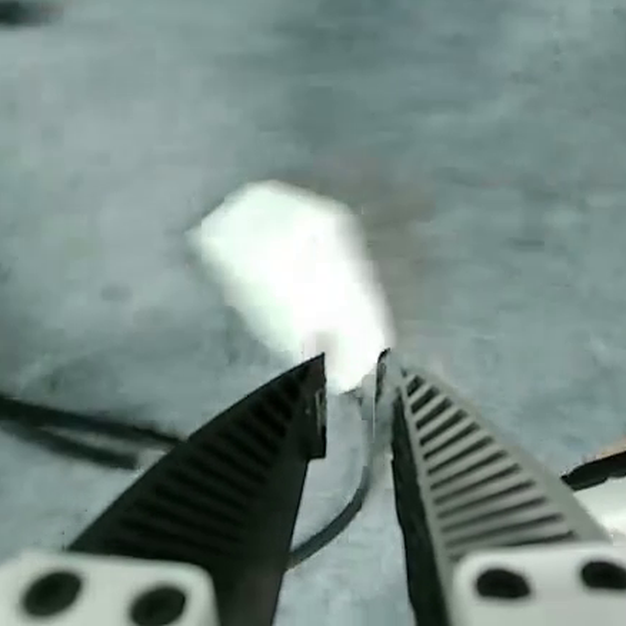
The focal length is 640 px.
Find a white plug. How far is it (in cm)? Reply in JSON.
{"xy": [280, 246], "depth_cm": 15.8}
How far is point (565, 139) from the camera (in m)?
0.157
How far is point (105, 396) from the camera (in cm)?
18.9
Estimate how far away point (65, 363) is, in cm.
18.0
